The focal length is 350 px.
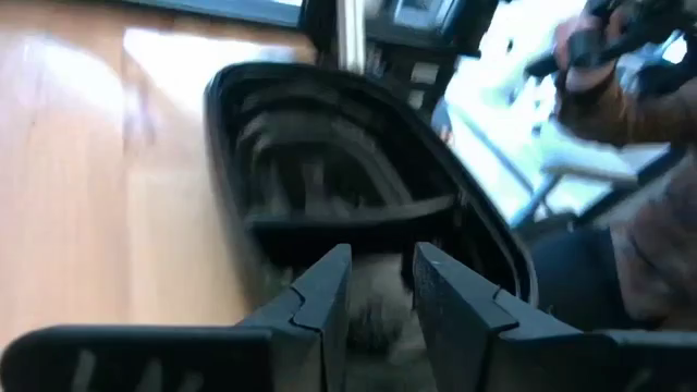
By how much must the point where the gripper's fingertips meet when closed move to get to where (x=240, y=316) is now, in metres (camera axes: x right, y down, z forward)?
(-0.067, 0.040, 0.069)

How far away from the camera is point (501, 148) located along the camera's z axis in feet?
6.63

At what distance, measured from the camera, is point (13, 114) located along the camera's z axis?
8.68 inches

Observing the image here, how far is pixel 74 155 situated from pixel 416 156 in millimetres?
223

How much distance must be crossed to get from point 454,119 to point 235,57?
6.352 ft

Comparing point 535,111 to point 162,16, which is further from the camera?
point 535,111

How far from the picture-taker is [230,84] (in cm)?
23.1

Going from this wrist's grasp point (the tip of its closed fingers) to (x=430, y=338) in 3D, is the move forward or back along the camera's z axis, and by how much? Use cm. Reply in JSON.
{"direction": "back", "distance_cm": 2.2}

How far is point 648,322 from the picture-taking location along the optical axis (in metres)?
0.51

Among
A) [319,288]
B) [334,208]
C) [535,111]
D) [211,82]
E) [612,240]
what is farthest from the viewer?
[535,111]

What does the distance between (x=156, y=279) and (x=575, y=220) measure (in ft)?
3.00

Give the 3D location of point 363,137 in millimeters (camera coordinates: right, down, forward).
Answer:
(9, -51, 290)

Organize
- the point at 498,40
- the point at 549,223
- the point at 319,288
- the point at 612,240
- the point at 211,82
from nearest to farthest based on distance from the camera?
the point at 319,288 → the point at 211,82 → the point at 498,40 → the point at 612,240 → the point at 549,223

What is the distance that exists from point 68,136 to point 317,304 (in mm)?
241

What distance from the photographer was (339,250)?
99mm

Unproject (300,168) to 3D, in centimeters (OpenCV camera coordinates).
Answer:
(-3.9, -2.4, 26.8)

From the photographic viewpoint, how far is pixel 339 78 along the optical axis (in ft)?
0.92

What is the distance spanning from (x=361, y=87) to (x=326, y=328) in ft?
0.82

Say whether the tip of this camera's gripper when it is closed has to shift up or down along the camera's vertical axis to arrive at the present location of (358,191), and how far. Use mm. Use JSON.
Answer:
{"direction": "up", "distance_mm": 26}

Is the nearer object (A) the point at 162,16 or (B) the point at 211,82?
(B) the point at 211,82

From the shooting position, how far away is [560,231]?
0.78 metres

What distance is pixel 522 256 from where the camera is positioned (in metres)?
0.19

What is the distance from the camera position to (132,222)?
19.5 cm

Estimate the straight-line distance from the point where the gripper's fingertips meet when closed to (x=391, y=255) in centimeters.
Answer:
11.9

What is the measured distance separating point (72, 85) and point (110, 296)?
180 mm

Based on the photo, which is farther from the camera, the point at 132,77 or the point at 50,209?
the point at 132,77

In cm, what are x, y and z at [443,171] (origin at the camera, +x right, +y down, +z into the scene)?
(6.4, -2.0, 24.5)
